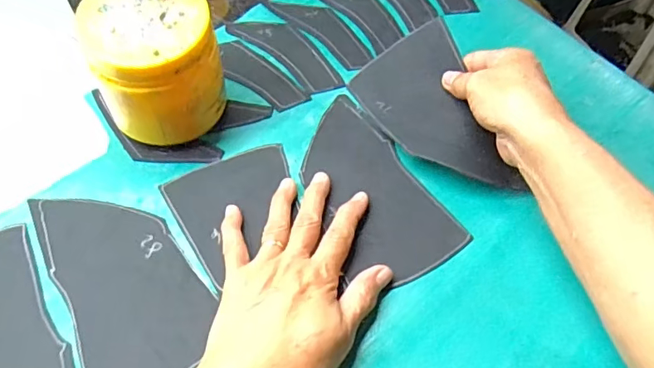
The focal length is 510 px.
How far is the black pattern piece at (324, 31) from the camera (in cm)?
49.7
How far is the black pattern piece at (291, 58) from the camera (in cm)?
48.5
